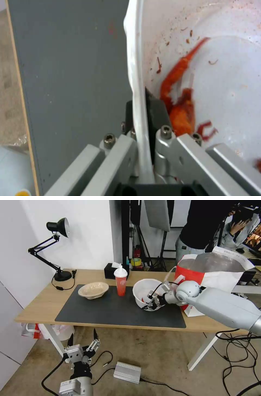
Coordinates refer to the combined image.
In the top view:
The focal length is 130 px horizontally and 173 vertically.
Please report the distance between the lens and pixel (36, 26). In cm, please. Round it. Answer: The depth is 18 cm.
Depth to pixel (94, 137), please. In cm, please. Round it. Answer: 14 cm, roughly.
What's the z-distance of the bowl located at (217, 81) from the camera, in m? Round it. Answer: Roughly 0.16 m from the viewpoint.
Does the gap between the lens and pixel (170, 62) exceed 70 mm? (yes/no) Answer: Yes.
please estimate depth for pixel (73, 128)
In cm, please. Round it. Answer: That's 15 cm.
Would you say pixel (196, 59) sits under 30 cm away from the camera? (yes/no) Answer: Yes.
